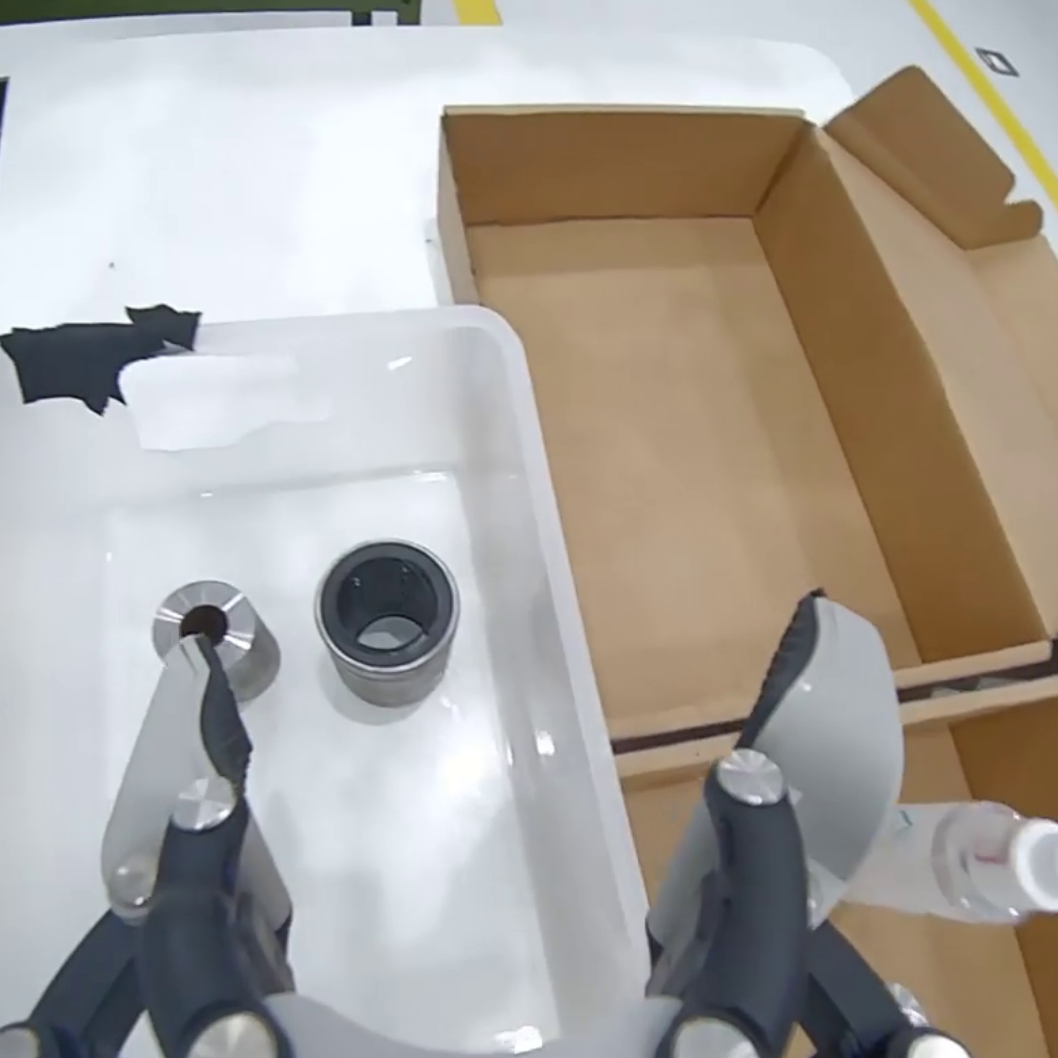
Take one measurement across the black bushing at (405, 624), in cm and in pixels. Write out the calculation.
Real size ≈ 4.9 cm
Edge pixels: (317, 624), (457, 624)
Size in the image = 457 - 317 = 140 px
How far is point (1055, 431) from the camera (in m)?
0.415
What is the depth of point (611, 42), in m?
0.458
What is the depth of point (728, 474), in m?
0.349
